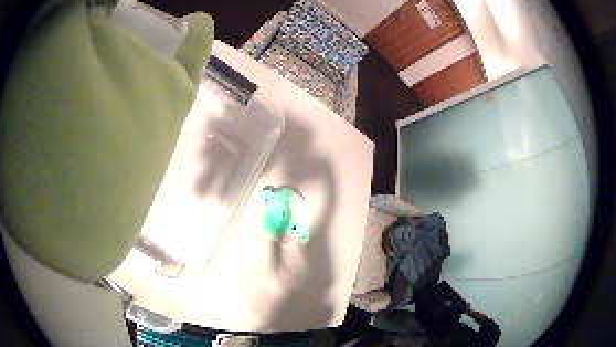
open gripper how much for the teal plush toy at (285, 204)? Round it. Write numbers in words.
ten centimetres
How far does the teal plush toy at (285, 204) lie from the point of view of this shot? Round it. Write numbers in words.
thirty-eight centimetres
